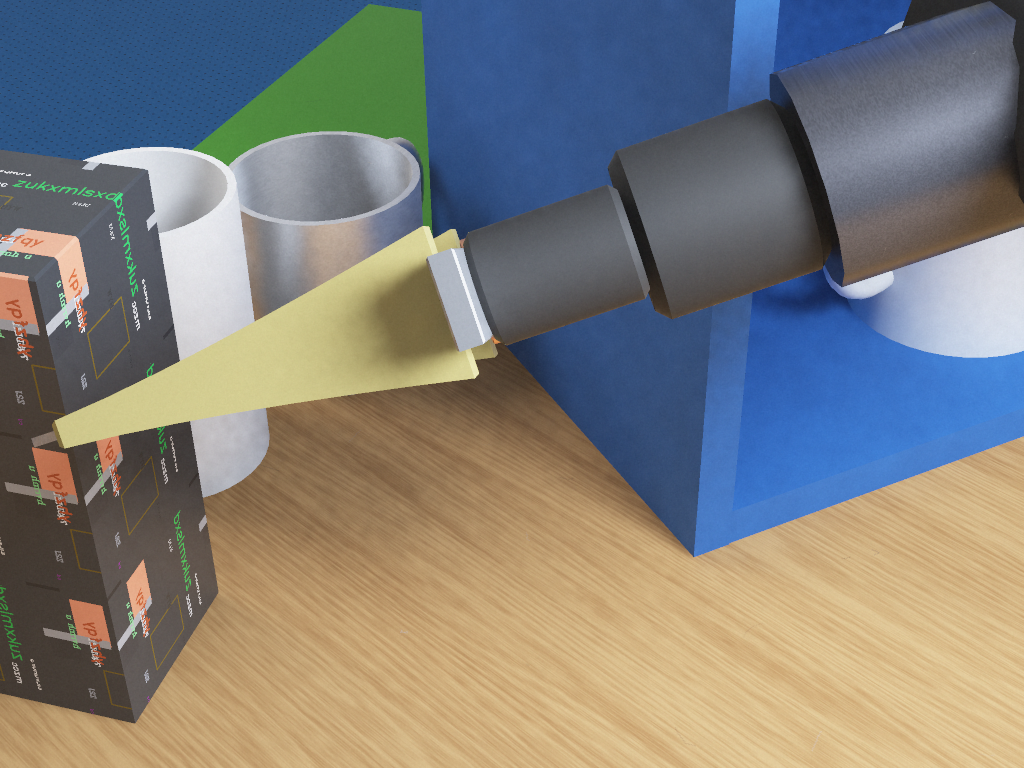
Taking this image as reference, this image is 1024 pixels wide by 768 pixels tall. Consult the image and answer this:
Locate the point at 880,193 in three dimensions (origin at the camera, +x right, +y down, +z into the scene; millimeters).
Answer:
(78, -40, 327)

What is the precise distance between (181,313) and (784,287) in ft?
0.87

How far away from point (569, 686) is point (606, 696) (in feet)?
0.04

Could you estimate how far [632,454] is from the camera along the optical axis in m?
0.57

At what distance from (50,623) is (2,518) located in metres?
0.04

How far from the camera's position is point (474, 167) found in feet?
2.08

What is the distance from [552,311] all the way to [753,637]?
0.23m

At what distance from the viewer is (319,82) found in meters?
0.88

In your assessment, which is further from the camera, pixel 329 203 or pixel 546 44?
pixel 329 203

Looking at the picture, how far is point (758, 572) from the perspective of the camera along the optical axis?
1.783 ft

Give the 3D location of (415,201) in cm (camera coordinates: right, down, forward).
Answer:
(-3.8, -7.2, 61.0)

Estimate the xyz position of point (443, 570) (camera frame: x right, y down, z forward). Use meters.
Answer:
(-0.024, 0.066, 0.546)

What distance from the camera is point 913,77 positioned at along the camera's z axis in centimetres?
32.7

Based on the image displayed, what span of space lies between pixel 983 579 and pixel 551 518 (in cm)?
15.3

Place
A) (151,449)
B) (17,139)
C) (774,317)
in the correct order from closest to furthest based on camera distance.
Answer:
1. (151,449)
2. (774,317)
3. (17,139)

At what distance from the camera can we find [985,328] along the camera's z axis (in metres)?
0.61

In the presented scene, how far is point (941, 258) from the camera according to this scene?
1.967 feet

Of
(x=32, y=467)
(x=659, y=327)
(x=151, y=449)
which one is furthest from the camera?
(x=659, y=327)

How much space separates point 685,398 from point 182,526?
171mm

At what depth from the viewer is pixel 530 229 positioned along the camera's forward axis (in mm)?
322

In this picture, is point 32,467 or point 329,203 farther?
point 329,203

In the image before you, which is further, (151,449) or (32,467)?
(151,449)

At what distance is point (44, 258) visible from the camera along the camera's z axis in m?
0.40
